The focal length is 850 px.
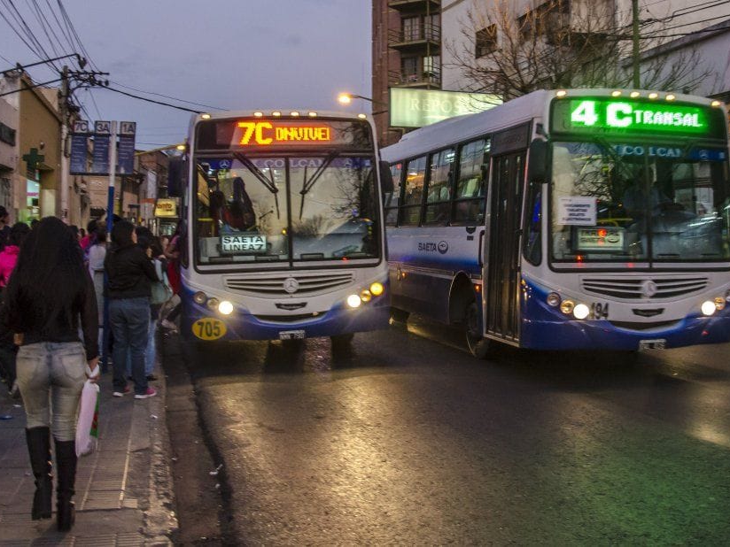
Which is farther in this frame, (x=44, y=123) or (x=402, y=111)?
(x=402, y=111)

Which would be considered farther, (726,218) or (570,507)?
(726,218)

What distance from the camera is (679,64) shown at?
70.3 ft

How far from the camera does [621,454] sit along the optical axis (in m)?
6.37

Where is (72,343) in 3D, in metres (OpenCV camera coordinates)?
(-1.63, 0.39, 4.75)

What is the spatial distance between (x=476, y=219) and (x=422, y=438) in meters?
4.41

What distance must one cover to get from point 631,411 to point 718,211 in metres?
2.91

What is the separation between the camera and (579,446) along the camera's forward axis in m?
6.61

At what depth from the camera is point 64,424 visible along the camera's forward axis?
4.75 meters

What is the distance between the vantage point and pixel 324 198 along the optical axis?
419 inches

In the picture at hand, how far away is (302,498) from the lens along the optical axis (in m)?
5.50

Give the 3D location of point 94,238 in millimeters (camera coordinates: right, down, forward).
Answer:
(-3363, -435, 10586)

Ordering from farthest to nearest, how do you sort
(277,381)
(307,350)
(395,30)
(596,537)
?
(395,30)
(307,350)
(277,381)
(596,537)

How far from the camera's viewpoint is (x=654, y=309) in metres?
9.13

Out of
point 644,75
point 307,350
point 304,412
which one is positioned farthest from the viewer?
point 644,75

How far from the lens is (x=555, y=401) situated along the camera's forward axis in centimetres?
840

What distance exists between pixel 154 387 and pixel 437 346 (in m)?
4.64

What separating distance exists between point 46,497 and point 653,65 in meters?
21.5

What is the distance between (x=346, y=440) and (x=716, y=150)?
5584mm

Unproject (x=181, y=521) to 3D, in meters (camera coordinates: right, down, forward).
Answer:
(-1.14, 1.54, 5.27)

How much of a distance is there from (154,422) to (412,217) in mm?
6885

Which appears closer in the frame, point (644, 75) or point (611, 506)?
point (611, 506)

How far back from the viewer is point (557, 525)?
4860 mm
